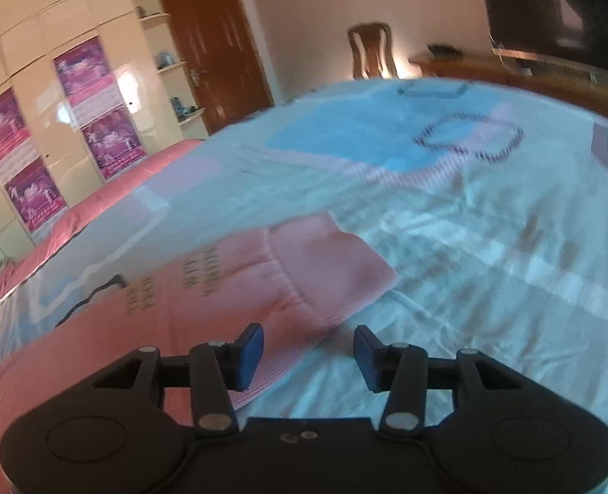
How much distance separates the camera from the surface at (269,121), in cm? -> Maybe 49.4 cm.
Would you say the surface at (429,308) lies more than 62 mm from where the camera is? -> yep
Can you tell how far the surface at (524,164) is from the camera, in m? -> It's roughly 0.224 m from the lens.
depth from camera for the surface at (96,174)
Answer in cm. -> That's 206.8 cm.
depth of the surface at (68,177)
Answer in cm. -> I'd estimate 191.4 cm.
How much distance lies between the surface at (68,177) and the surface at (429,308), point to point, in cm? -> Close to 265.9 cm.
